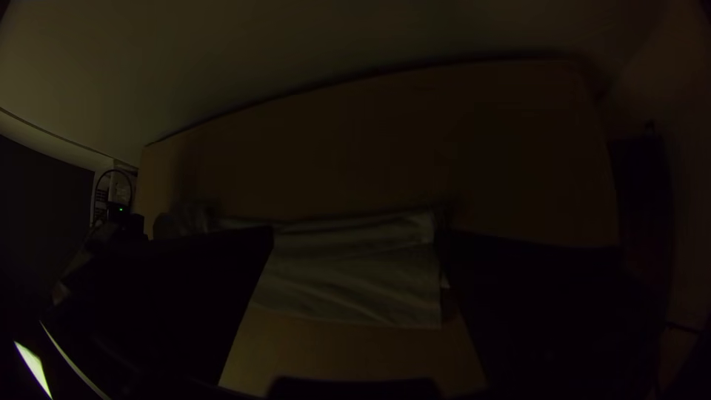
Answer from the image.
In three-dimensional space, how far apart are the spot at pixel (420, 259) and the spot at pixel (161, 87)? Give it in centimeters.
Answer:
Approximately 59.5 cm.
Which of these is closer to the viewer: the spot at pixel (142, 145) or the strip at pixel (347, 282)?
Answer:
The strip at pixel (347, 282).
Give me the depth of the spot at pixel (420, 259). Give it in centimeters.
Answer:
Approximately 31.1 cm.
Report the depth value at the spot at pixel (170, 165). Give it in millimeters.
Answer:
Approximately 556 mm.
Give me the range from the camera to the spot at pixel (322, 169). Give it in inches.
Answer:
Approximately 15.5 in.
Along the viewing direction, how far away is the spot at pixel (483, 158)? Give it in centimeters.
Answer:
Approximately 31.9 cm.
